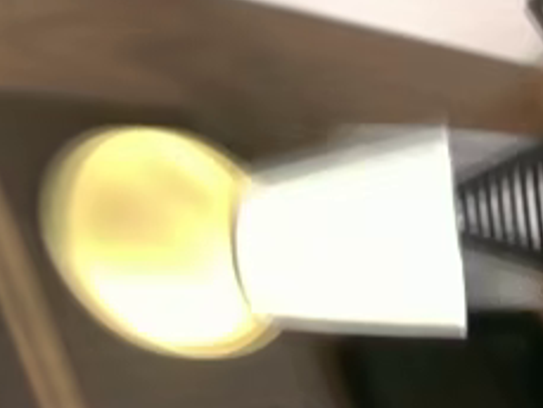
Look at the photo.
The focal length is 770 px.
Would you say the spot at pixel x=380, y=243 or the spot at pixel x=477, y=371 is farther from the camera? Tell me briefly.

I'd go with the spot at pixel x=477, y=371.

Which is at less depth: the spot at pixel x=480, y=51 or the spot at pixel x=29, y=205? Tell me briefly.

That would be the spot at pixel x=29, y=205.

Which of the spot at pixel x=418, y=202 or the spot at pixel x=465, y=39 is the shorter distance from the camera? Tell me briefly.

Going with the spot at pixel x=418, y=202.

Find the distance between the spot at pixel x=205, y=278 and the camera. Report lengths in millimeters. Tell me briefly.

That's 570 millimetres.

